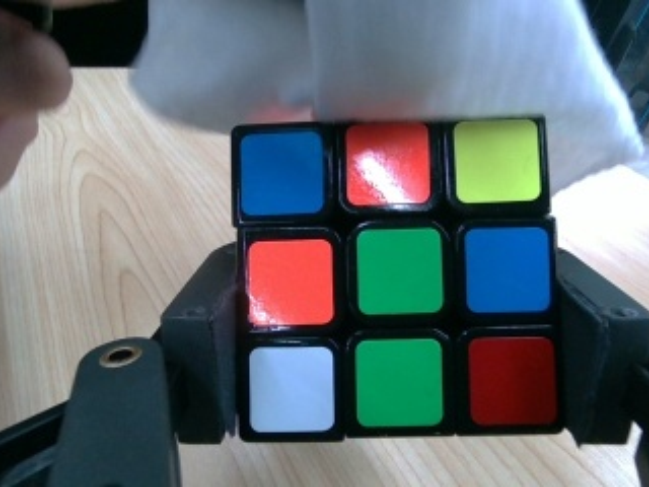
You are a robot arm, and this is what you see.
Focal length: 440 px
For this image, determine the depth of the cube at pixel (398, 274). 8.1 centimetres
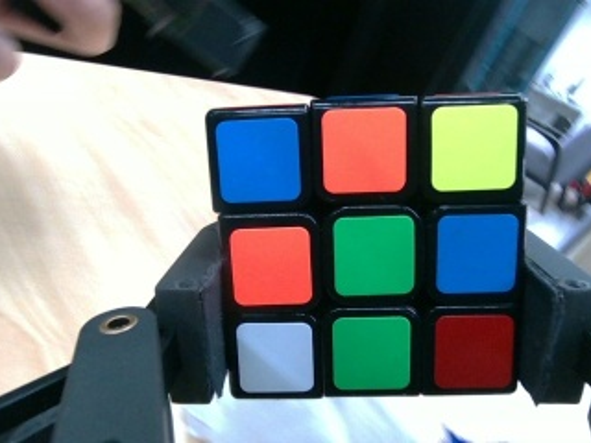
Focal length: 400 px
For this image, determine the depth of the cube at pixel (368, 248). 7.6 centimetres
